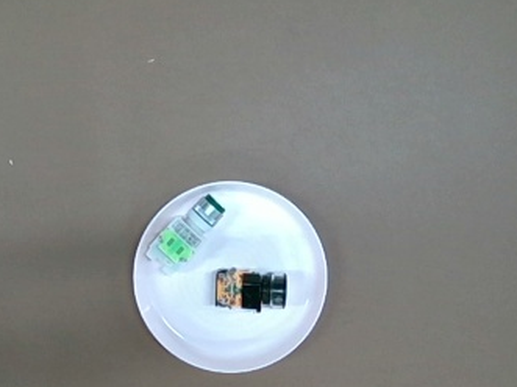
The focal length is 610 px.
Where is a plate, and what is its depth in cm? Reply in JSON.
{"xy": [263, 234], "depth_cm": 58.5}
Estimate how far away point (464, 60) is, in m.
0.56
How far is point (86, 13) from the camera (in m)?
0.57
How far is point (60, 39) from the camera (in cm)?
57.5
